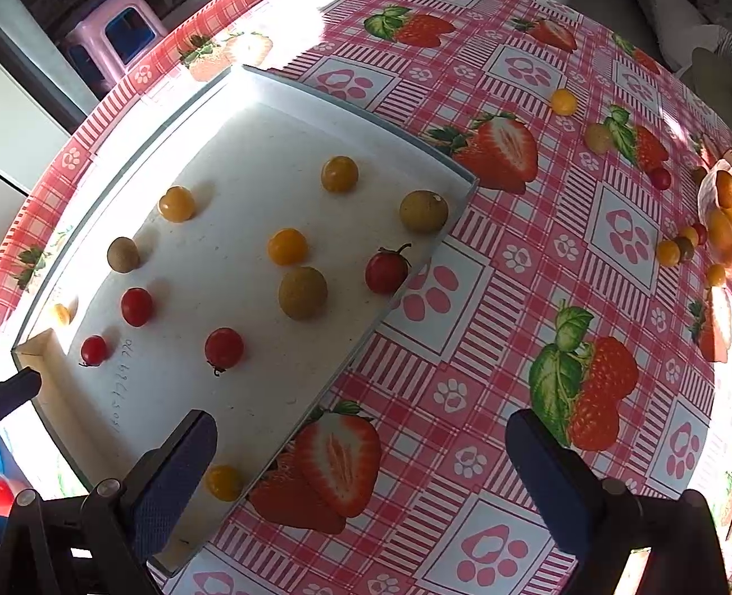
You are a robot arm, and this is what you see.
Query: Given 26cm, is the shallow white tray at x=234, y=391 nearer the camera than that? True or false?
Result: true
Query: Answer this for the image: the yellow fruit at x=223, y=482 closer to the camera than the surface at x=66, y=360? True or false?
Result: true
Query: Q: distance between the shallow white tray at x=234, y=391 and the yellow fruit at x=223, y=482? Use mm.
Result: 52mm
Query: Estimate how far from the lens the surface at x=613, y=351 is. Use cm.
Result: 18.2cm
